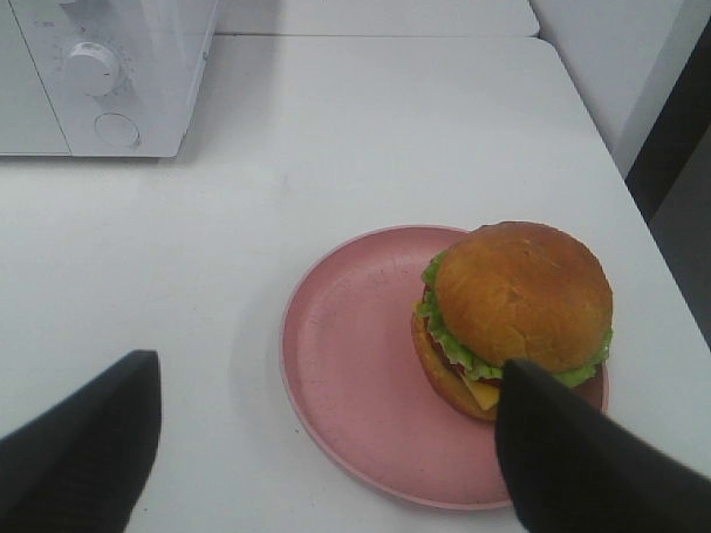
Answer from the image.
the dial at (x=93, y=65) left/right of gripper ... left
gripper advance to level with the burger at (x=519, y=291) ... 6.6 in
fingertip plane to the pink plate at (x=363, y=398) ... 8.4 in
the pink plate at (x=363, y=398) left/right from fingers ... right: 0.6 in
